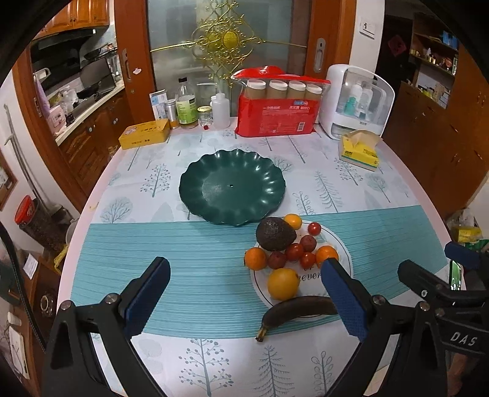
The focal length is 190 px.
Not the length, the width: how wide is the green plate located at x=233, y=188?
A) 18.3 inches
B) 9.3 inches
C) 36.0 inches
B
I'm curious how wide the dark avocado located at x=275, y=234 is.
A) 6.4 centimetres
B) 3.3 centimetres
A
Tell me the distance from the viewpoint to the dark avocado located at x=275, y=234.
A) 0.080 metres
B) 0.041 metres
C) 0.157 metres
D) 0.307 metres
D
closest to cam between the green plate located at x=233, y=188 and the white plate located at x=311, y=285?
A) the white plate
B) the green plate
A
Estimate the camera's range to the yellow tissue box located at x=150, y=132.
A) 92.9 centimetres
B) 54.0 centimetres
B
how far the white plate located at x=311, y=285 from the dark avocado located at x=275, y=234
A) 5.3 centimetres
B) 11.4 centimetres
B
